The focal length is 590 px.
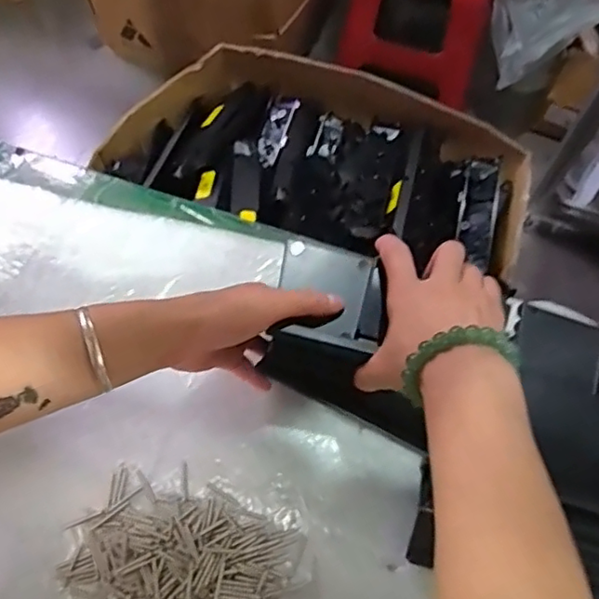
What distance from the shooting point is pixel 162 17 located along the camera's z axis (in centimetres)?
159.1

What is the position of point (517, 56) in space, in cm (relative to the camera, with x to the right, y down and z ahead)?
(49.3, -54.6, 137.0)

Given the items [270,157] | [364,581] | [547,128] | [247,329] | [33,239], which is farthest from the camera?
[547,128]

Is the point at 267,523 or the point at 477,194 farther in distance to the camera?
the point at 477,194

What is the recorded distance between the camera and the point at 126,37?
164.4cm

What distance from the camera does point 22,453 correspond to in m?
0.464

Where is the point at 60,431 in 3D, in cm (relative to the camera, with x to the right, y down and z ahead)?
(-19.3, 10.7, 47.2)

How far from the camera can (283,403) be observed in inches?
19.20

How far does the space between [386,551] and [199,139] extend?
0.749 meters

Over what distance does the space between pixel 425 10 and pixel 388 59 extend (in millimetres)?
295

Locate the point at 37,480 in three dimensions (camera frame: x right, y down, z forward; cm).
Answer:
(-20.6, 14.3, 45.8)

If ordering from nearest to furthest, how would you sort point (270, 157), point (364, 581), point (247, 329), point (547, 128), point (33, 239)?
point (247, 329) < point (364, 581) < point (33, 239) < point (270, 157) < point (547, 128)

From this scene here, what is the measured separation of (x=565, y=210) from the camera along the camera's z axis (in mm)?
1442

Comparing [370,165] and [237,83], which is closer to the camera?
[370,165]

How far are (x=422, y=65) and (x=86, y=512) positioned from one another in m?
1.413

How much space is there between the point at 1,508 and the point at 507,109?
5.531ft

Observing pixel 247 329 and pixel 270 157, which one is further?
pixel 270 157

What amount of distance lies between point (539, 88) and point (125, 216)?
1475 mm

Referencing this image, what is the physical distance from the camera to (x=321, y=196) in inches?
36.58

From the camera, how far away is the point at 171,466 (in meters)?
0.465

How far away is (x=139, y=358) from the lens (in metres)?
0.371

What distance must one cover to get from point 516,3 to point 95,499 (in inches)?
55.16

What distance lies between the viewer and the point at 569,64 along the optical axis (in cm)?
147.0
